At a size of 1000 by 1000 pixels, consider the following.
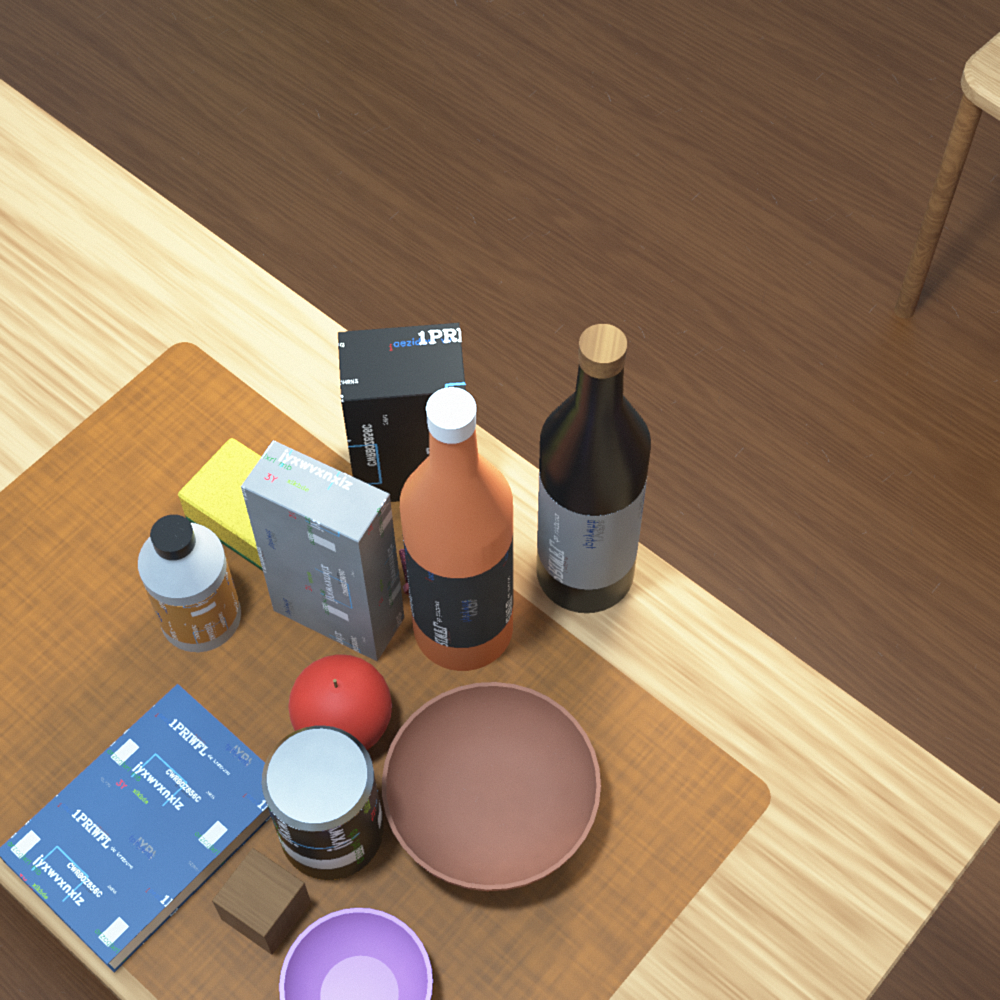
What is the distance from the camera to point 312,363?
4.702ft

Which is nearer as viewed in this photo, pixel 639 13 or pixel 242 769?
pixel 242 769

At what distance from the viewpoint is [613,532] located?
1211 mm

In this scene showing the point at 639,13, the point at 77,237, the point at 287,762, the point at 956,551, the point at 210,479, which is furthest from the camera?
the point at 639,13

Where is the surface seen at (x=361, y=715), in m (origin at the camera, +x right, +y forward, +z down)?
(-0.097, 1.209, 0.151)

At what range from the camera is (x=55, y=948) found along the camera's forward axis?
1968 mm

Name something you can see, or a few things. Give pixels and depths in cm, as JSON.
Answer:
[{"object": "bowl", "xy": [491, 786], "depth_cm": 124.1}]

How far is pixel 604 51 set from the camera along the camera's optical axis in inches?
105.02

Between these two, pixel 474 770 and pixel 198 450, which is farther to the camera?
pixel 198 450

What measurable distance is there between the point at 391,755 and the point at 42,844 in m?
0.251

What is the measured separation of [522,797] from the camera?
1236mm

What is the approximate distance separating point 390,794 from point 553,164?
5.015 feet

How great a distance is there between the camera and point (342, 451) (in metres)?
1.390

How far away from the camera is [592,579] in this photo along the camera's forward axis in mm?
1267

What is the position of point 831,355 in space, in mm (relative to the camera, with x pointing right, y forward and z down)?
(458, 2377, -199)

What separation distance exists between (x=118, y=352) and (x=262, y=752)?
386 mm

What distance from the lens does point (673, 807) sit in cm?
123.6

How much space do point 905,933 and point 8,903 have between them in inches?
46.58
